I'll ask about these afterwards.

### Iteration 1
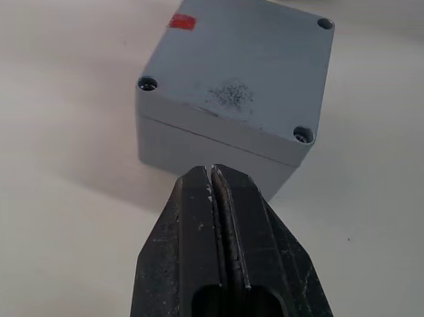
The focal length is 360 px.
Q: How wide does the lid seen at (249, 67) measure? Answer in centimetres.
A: 6.9

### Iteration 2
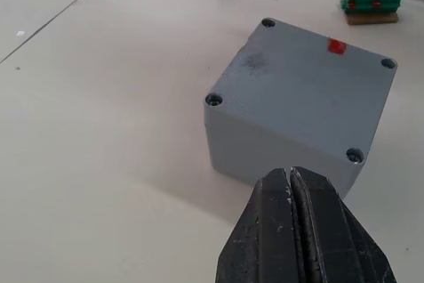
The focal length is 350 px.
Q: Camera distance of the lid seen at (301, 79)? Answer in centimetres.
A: 16.6
